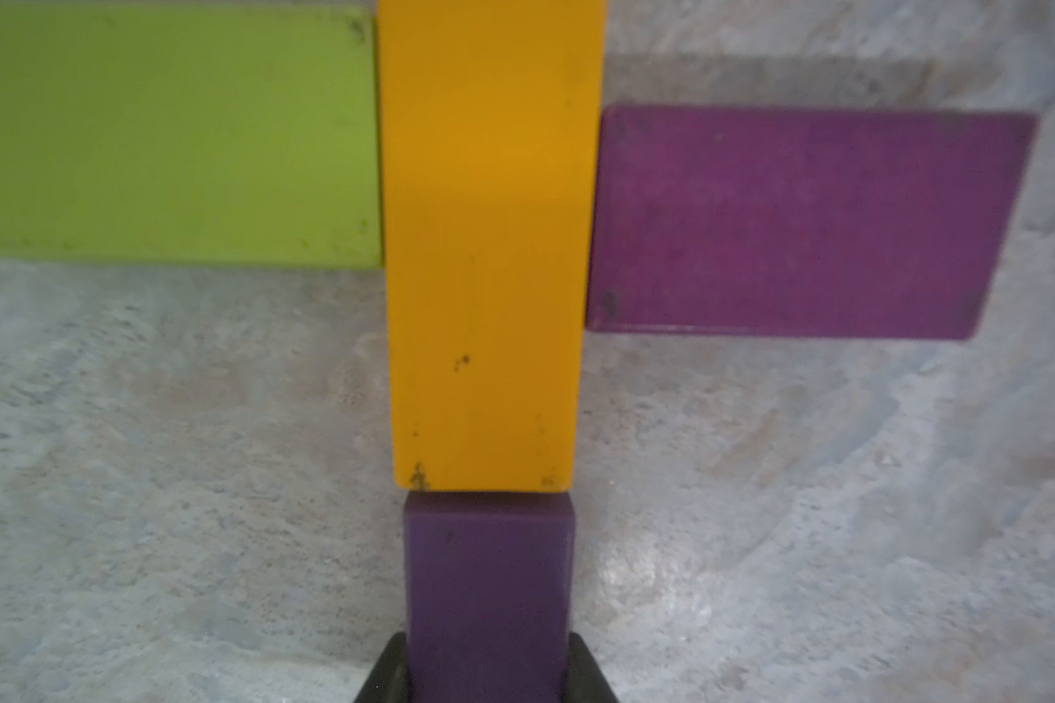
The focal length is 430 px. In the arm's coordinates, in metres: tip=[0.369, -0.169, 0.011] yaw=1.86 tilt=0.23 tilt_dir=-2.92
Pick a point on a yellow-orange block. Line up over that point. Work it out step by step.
Yellow-orange block: at (482, 254)
Spot straight below the gripper: (492, 649)
Offset right in the image ≈ -0.001 m
Offset up in the image ≈ 0.077 m
Image right, in the arm's axes = (cos(yaw), sin(yaw)) = (cos(1.86), sin(1.86)) = (-0.285, 0.958)
Image up, in the arm's axes = (-sin(yaw), cos(yaw)) = (-0.958, -0.285)
Move = offset right × image right + offset up × image up = -0.001 × (-0.285, 0.958) + 0.077 × (-0.958, -0.285) = (-0.073, -0.023) m
Goal = tip + move = (0.369, -0.169) + (-0.073, -0.023) = (0.296, -0.192) m
Distance to move = √((-0.073)² + (-0.023)²) = 0.077 m
Already lined up (within 0.02 m)? 0.077 ≥ 0.02, so no
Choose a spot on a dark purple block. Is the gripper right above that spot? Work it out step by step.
Dark purple block: at (486, 587)
Spot straight below the gripper: (492, 649)
Offset right in the image ≈ -0.001 m
Offset up in the image ≈ 0.026 m
Image right, in the arm's axes = (cos(yaw), sin(yaw)) = (cos(1.86), sin(1.86)) = (-0.285, 0.958)
Image up, in the arm's axes = (-sin(yaw), cos(yaw)) = (-0.958, -0.285)
Move = offset right × image right + offset up × image up = -0.001 × (-0.285, 0.958) + 0.026 × (-0.958, -0.285) = (-0.025, -0.008) m
Goal = tip + move = (0.369, -0.169) + (-0.025, -0.008) = (0.344, -0.177) m
Distance to move = √((-0.025)² + (-0.008)²) = 0.026 m
Lined up (within 0.02 m)? 0.026 ≥ 0.02, so no
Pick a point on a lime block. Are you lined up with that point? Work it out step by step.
Lime block: at (159, 133)
Spot straight below the gripper: (492, 649)
Offset right in the image ≈ -0.044 m
Offset up in the image ≈ 0.091 m
Image right, in the arm's axes = (cos(yaw), sin(yaw)) = (cos(1.86), sin(1.86)) = (-0.285, 0.958)
Image up, in the arm's axes = (-sin(yaw), cos(yaw)) = (-0.958, -0.285)
Move = offset right × image right + offset up × image up = -0.044 × (-0.285, 0.958) + 0.091 × (-0.958, -0.285) = (-0.075, -0.068) m
Goal = tip + move = (0.369, -0.169) + (-0.075, -0.068) = (0.294, -0.237) m
Distance to move = √((-0.075)² + (-0.068)²) = 0.101 m
Lined up (within 0.02 m)? 0.101 ≥ 0.02, so no
